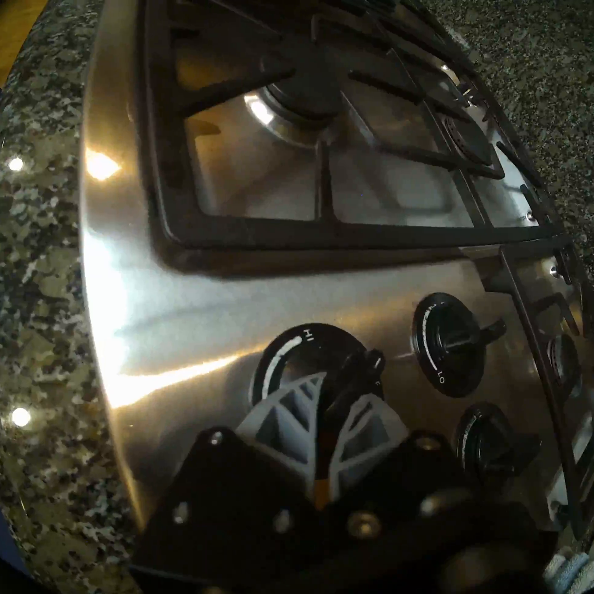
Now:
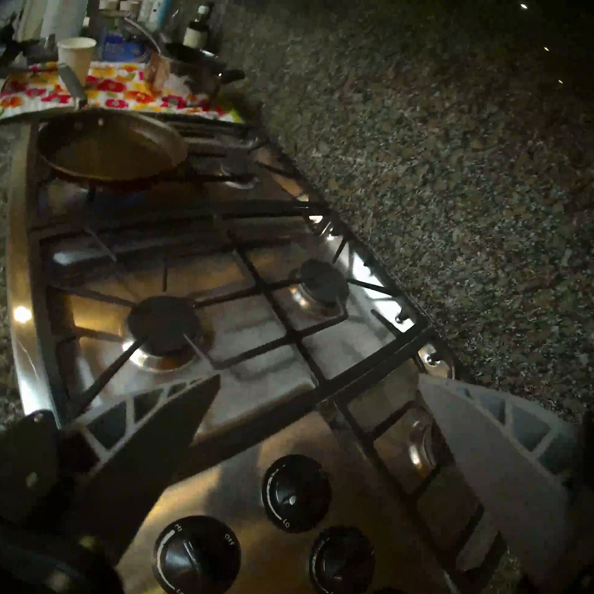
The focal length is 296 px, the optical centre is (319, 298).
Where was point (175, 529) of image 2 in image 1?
[302, 337]
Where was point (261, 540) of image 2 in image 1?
[408, 389]
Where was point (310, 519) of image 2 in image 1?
[463, 384]
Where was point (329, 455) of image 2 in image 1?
[482, 315]
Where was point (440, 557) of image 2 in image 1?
[565, 479]
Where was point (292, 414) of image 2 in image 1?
[462, 243]
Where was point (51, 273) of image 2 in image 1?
out of view
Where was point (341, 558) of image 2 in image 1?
[495, 447]
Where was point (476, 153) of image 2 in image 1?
out of view
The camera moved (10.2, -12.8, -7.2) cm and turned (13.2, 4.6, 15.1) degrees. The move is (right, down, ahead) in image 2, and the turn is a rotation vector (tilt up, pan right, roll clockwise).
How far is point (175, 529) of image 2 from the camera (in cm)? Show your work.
In image 1: (302, 337)
Lens distortion: too large to triangulate
Depth by eye ≈ 19.7 cm
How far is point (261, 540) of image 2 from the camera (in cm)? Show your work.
In image 1: (408, 389)
Lens distortion: too large to triangulate
Depth by eye ≈ 22.2 cm
